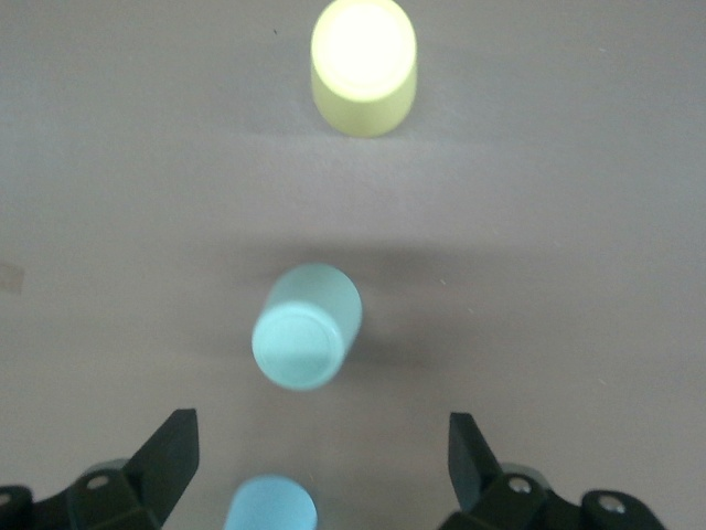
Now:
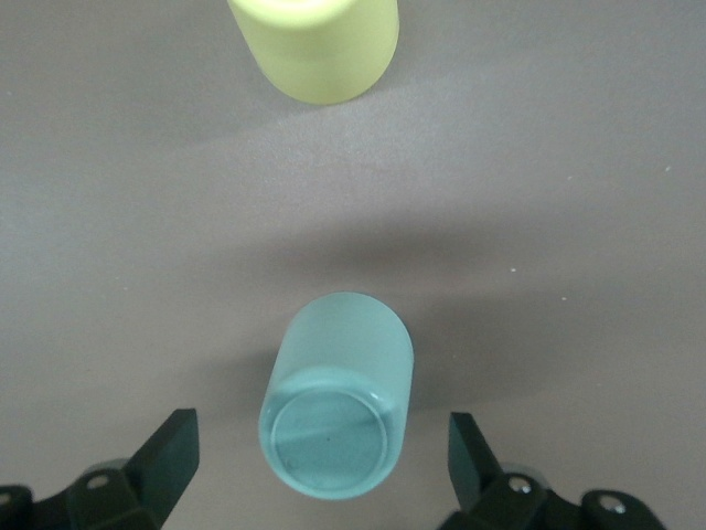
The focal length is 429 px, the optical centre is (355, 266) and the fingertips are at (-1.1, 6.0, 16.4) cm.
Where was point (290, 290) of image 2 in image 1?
[285, 259]
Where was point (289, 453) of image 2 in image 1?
[270, 350]
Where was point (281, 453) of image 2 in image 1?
[265, 349]
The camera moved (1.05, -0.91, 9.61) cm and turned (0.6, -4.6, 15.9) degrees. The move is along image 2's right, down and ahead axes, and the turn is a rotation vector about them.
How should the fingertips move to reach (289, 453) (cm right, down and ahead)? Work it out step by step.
Match in image 1: (270, 350)
Lens distortion: small
Corrected for the turn = (270, 350) rotated by (-0.6, 4.6, -15.9) degrees = (331, 369)
Parallax in y = 369 - 453 = -84 px
Pixels from centre = 369 - 266 = 103 px
Depth = (focal length * move down - pixels from centre * move ahead) / parallax = (429 * (-0.91) - 103 * 9.61) / (-84) = (-390.39 - 989.83) / (-84) = -1380.22 / (-84) = 16.4 cm
Right of the camera = (x - centre x) * depth / focal length = (289 - 355) * 16.4 / 429 = -2.5 cm
Down from the camera = (y - centre y) * depth / focal length = (453 - 266) * 16.4 / 429 = 7.1 cm
From the fingertips = (right, down, depth) - fingertips = (-2.5, 7.1, 16.4) - (-1.1, 6.0, 16.4) = (-1.4, 1.1, 0.0) cm
Is that point where the fingertips would close? maybe
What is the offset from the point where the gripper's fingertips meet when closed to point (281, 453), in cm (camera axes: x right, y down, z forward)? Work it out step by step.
Match in image 1: (265, 349)
Lens distortion: small
Corrected for the turn = (265, 349) rotated by (-0.6, 4.6, -15.9) degrees = (326, 369)
Parallax in y = 369 - 453 = -84 px
Pixels from centre = 369 - 266 = 103 px
Depth = (focal length * move down - pixels from centre * move ahead) / parallax = (429 * (-0.91) - 103 * 9.61) / (-84) = (-390.39 - 989.83) / (-84) = -1380.22 / (-84) = 16.4 cm
Right of the camera = (x - centre x) * depth / focal length = (281 - 355) * 16.4 / 429 = -2.8 cm
Down from the camera = (y - centre y) * depth / focal length = (453 - 266) * 16.4 / 429 = 7.1 cm
From the fingertips = (right, down, depth) - fingertips = (-2.8, 7.1, 16.4) - (-1.1, 6.0, 16.4) = (-1.7, 1.1, 0.0) cm
Is that point where the fingertips would close? maybe
